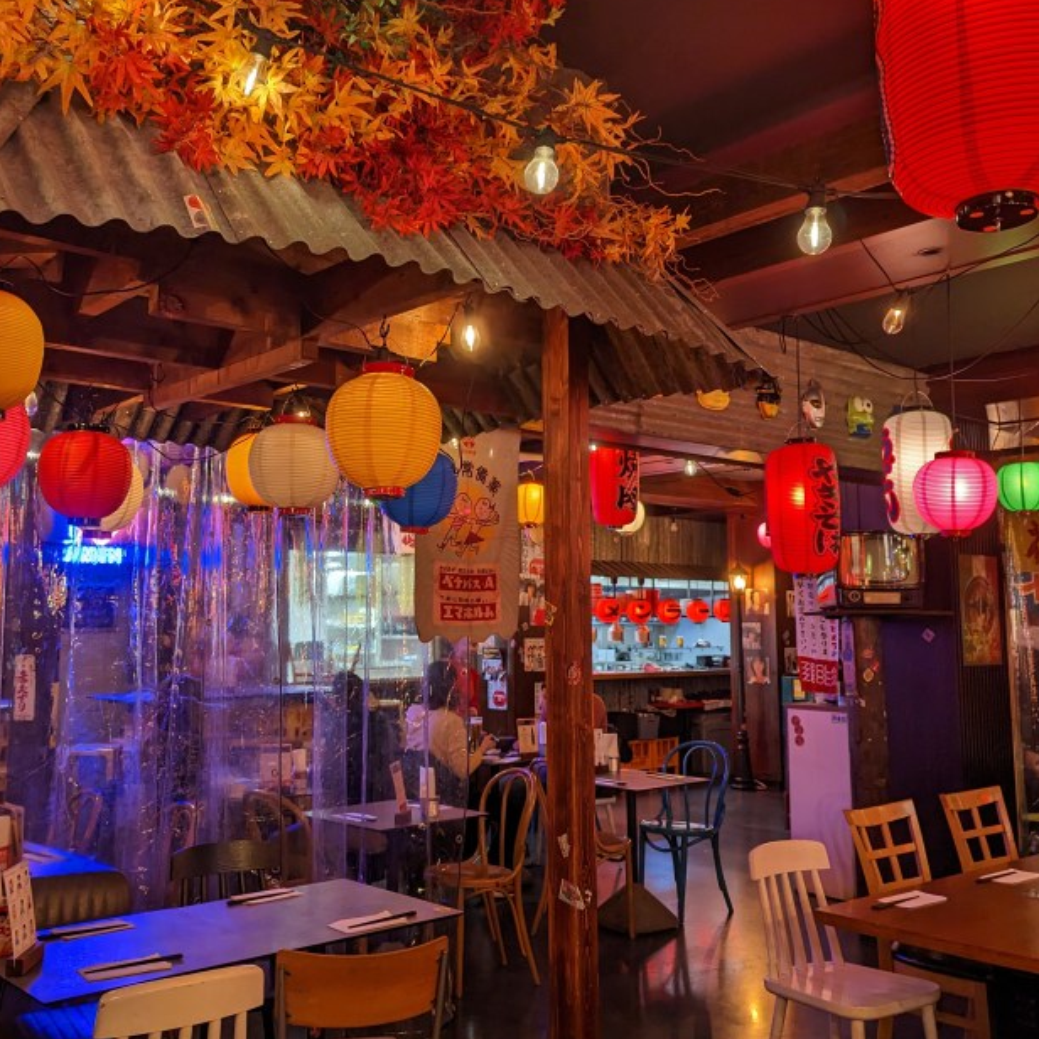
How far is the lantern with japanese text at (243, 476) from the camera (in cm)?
466.8
